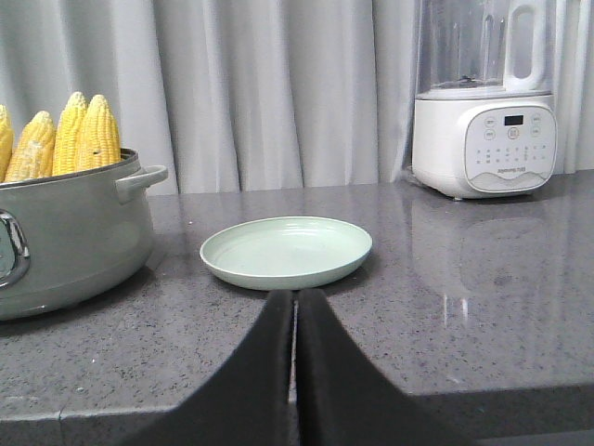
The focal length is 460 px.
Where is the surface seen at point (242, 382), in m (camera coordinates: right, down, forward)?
(-0.009, 0.028, 0.076)

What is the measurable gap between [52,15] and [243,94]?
356 mm

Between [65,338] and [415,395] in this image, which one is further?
[65,338]

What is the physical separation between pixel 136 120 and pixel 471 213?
615 millimetres

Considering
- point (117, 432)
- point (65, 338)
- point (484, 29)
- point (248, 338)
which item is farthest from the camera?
point (484, 29)

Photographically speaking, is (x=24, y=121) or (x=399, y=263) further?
(x=24, y=121)

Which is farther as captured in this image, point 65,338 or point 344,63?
point 344,63

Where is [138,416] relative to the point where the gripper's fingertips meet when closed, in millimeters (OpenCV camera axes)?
(-106, 108, 192)

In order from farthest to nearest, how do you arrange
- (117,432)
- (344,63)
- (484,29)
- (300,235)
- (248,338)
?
(344,63)
(484,29)
(300,235)
(117,432)
(248,338)

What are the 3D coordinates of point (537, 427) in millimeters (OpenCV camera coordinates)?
(167, 152, 328)

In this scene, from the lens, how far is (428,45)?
832 mm

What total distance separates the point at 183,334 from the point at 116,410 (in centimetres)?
9.6

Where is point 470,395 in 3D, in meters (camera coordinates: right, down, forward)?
(0.116, 0.126, 0.317)

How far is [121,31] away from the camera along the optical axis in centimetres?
83.4

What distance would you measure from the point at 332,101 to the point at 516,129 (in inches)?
13.20

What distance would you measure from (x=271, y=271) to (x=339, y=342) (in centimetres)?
41.8

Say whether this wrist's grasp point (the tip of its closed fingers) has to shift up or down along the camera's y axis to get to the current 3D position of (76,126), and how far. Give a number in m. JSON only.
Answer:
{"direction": "up", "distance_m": 0.127}

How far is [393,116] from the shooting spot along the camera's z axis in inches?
35.64

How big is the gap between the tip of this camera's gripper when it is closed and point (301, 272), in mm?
380

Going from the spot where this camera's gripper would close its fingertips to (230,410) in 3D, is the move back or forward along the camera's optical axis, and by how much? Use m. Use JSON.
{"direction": "back", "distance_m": 0.053}

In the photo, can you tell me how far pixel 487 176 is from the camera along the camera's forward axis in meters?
0.719

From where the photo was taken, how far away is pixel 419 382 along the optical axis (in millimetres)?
325

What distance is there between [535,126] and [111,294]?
0.631 meters

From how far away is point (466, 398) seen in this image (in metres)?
0.318

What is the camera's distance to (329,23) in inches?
33.81

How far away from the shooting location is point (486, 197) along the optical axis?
74.8 centimetres

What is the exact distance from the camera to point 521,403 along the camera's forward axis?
32.1 cm
